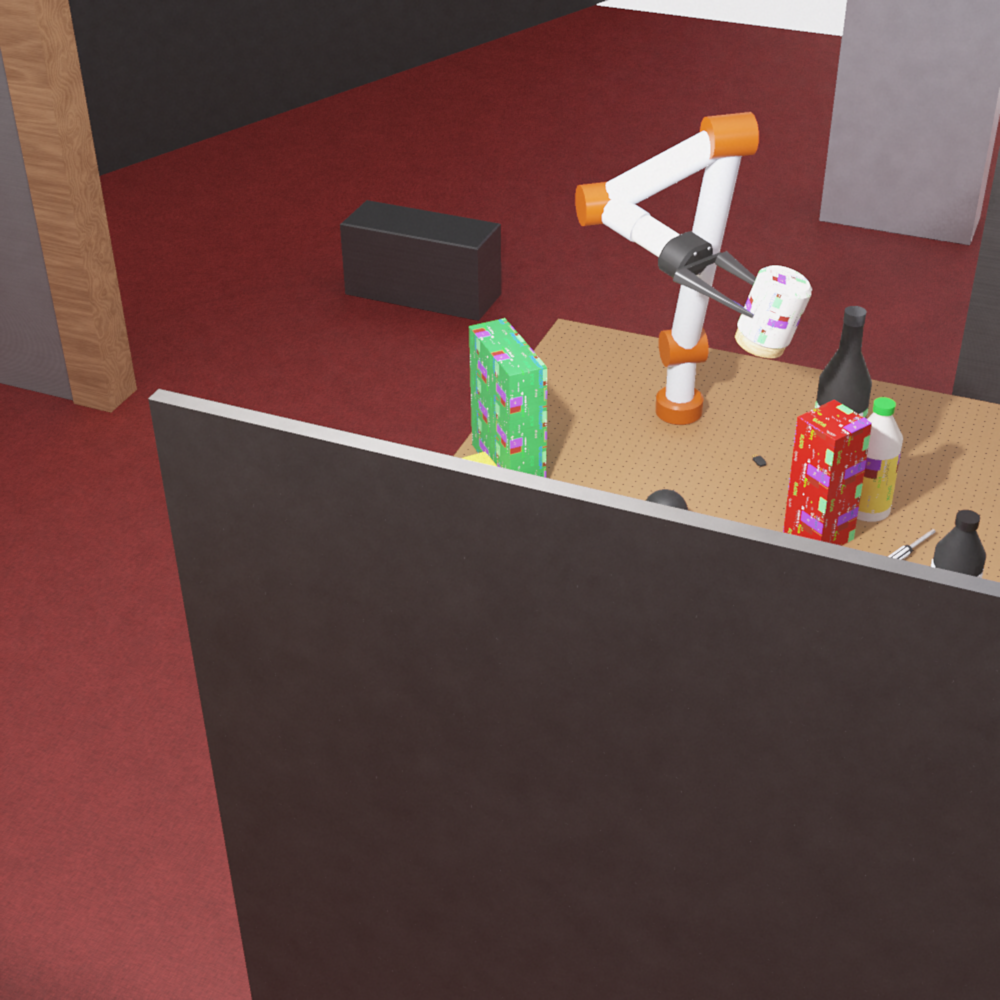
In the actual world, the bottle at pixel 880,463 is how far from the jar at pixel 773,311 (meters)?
0.3 m

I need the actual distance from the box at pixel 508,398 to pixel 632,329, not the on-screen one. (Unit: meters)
2.1 m

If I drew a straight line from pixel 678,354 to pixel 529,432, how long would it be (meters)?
0.3 m

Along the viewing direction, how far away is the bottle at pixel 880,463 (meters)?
2.2 m

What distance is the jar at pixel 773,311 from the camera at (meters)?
2.0 m

